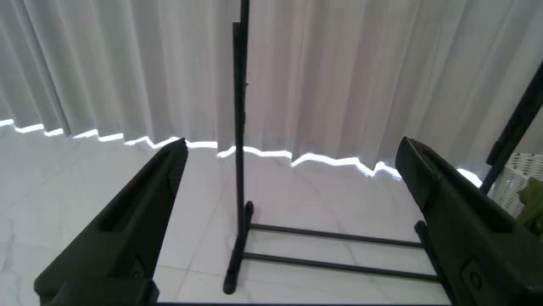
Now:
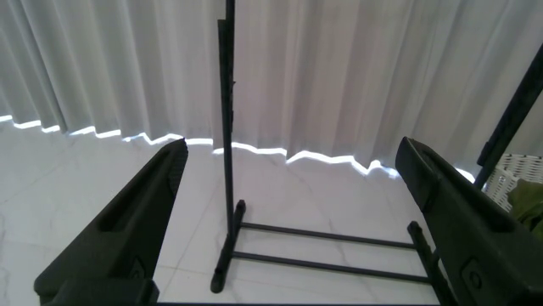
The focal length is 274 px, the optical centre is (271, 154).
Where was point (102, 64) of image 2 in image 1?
[106, 66]
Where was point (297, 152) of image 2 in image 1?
[301, 155]
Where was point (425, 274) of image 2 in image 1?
[434, 273]
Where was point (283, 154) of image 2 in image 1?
[288, 156]
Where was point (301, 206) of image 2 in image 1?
[308, 207]
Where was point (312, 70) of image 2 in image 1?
[317, 73]
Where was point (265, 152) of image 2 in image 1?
[270, 155]
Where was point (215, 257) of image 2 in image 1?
[226, 259]
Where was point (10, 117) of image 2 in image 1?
[11, 121]
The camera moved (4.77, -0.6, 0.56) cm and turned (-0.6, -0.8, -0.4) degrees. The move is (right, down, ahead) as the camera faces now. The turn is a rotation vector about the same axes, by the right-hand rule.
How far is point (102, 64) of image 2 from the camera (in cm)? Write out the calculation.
In image 1: (106, 66)
Lens distortion: small
With the camera's turn undone = (106, 66) rotated by (0.6, 0.8, 0.4) degrees = (111, 62)
Disparity in x = 111 − 102 = 9 px, too small to triangulate
Depth ≈ 139.5 cm
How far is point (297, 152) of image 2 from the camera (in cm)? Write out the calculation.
In image 1: (301, 155)
Lens distortion: small
With the camera's turn undone = (301, 155) rotated by (0.6, 0.8, 0.4) degrees = (305, 152)
Disparity in x = 305 − 297 = 8 px, too small to triangulate
Depth ≈ 152.0 cm
